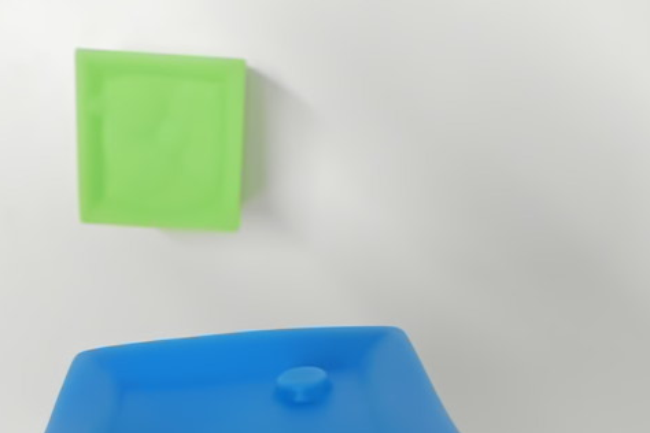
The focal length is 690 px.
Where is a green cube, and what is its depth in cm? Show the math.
Location: (162, 140)
Endpoints: (154, 227), (162, 56)
Span in pixels = sqrt((162 - 154)^2 + (227 - 56)^2) = 171 px
True span: about 5.5 cm
Depth = focal length * true span / span in pixels = 690 * 5.5 / 171 = 22.2 cm
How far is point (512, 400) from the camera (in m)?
0.306
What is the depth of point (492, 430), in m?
0.310
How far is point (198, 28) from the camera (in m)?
0.263
